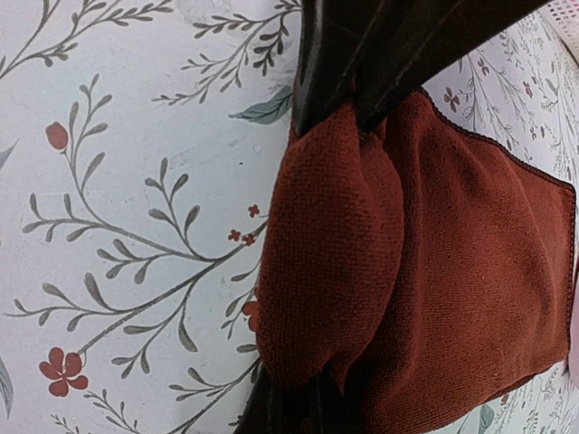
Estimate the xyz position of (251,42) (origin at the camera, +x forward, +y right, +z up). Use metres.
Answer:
(0.107, -0.016, 0.067)

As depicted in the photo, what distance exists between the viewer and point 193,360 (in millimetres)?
90

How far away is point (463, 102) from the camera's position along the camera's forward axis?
0.501ft

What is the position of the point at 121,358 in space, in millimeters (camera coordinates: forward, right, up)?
(81, -54, -46)

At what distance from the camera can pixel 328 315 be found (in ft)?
0.250

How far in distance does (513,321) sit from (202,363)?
0.527 ft

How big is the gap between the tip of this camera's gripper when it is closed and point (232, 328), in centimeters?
2.6

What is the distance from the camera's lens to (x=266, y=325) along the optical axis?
81 millimetres

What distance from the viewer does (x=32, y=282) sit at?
7.2 cm

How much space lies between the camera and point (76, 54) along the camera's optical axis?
0.081 metres

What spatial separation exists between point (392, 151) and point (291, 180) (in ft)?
0.176

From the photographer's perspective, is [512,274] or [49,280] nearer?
[49,280]

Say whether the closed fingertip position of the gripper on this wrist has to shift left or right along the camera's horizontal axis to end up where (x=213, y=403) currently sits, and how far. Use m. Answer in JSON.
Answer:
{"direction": "left", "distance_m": 0.028}

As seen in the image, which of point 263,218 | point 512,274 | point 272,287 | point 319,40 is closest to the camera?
point 319,40

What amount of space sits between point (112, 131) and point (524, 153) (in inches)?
9.77

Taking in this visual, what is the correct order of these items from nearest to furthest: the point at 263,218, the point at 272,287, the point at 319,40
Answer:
the point at 319,40 → the point at 272,287 → the point at 263,218

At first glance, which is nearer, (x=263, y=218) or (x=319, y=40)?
(x=319, y=40)

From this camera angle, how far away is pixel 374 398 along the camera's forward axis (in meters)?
0.098

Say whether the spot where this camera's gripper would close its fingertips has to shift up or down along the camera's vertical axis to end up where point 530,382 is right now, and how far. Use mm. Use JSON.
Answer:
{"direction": "down", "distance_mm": 84}

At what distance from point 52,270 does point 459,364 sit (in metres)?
0.166

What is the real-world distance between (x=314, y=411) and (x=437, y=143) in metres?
0.117

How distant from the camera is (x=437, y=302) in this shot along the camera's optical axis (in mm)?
116

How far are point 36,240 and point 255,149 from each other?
80 mm

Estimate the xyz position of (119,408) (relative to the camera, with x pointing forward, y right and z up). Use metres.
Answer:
(0.078, -0.058, -0.065)

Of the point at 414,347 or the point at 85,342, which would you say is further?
the point at 414,347

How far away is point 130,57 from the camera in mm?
89

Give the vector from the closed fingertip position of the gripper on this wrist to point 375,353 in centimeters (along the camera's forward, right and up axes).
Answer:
(0.8, 2.9, 0.2)
